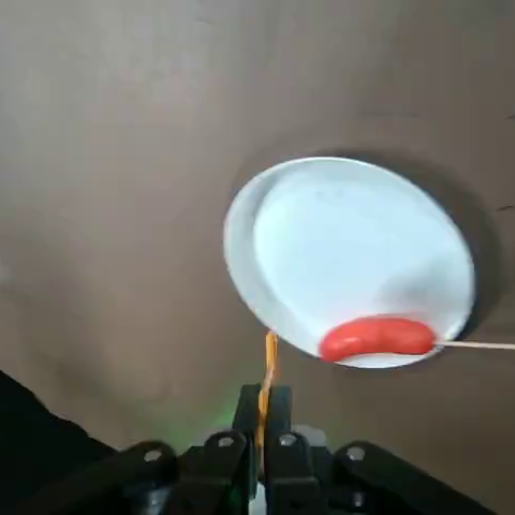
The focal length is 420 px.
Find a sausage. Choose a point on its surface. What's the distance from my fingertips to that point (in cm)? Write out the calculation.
Where the fingertips would meet: pixel (268, 404), depth ≈ 15.6 cm
Sausage: pixel (369, 335), depth ≈ 31.3 cm
Forward = object depth - fingertip depth = 31.3 - 15.6 = 15.7 cm
Right of the fingertips ≈ 6.8 cm
Down from the fingertips ≈ 0.3 cm
Total distance = √(forward² + right² + down²) = √(15.7² + 6.8² + 0.3²) = 17.1 cm
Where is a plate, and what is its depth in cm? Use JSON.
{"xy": [334, 240], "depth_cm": 30.3}
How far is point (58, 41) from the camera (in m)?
0.312
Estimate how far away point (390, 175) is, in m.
0.248
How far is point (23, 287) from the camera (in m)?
0.546
